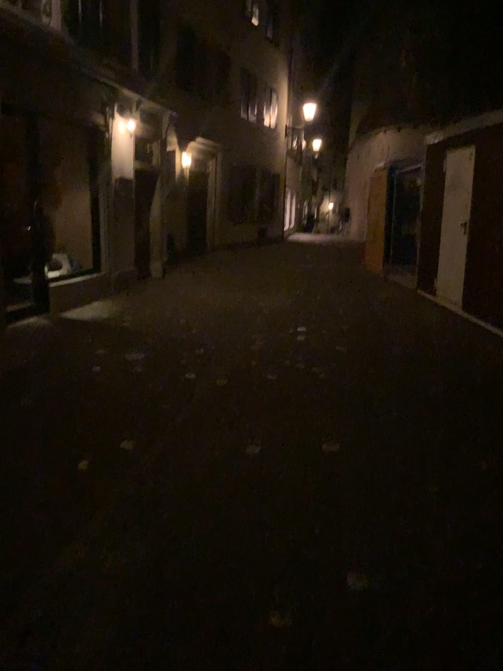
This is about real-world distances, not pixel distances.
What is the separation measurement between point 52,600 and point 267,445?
1525mm

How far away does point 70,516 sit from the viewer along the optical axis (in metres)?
2.58

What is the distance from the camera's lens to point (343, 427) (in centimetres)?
357

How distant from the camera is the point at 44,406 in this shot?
12.2 ft

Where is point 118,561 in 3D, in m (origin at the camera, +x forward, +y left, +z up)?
(2.29, 0.54, -0.95)

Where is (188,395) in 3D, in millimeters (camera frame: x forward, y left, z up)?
(4117, 455, -498)

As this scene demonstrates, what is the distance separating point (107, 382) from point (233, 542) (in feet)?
7.06

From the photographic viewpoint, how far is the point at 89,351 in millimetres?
4922

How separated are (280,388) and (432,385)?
118cm

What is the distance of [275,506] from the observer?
2.67 metres

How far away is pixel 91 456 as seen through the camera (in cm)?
313

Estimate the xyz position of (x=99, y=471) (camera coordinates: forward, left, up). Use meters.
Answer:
(2.97, 0.80, -0.76)

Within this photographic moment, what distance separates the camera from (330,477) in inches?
116

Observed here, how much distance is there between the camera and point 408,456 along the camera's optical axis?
3172 millimetres

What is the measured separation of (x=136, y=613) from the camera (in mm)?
2010

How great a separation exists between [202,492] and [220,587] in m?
0.68
